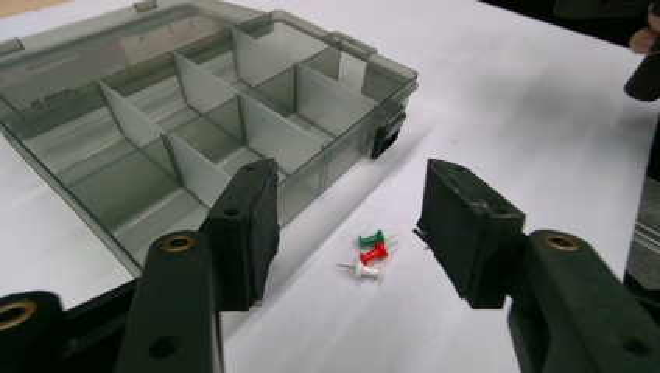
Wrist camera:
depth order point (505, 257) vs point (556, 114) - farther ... point (556, 114)
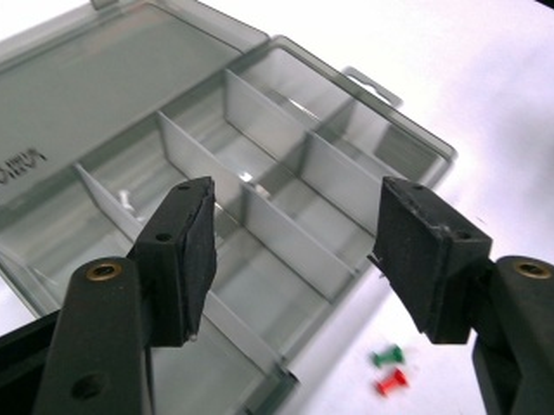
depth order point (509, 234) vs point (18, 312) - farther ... point (509, 234)
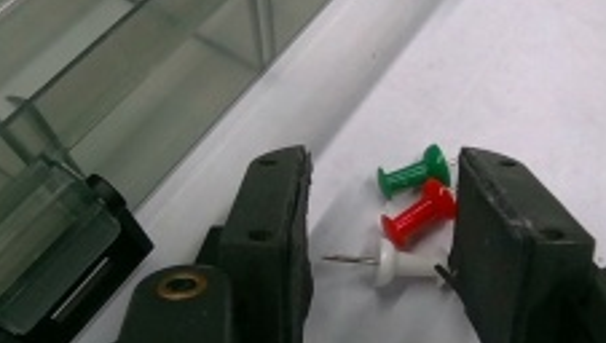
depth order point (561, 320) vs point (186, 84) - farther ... point (186, 84)
